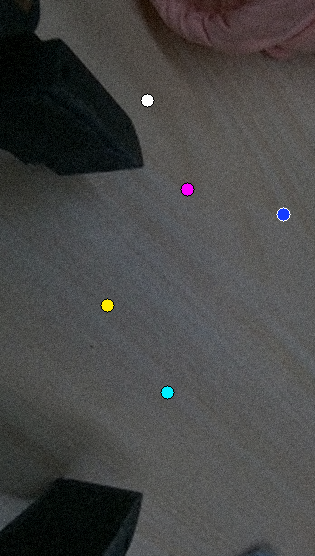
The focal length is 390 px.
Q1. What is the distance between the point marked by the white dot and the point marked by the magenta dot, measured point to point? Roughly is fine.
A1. 3 centimetres

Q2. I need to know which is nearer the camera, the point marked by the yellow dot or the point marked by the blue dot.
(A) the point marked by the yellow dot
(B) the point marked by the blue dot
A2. A

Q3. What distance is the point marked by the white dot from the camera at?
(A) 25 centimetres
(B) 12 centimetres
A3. B

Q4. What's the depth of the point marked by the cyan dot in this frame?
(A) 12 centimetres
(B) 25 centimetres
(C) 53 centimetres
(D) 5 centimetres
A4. A

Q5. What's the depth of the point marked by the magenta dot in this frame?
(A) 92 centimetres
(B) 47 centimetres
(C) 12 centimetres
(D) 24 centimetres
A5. C

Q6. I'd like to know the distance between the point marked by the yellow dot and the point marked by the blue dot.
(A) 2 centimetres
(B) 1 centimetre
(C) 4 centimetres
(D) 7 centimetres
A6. D

